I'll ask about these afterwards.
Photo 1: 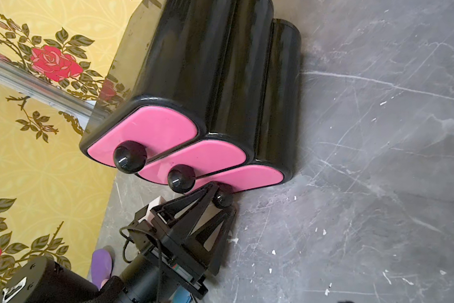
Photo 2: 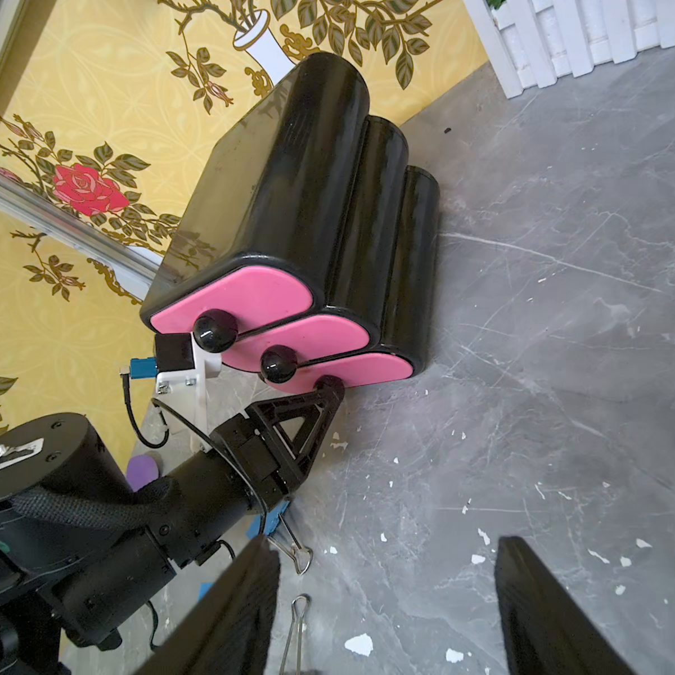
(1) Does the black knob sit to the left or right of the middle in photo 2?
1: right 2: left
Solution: 2
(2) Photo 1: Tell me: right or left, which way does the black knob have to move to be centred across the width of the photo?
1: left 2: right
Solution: 2
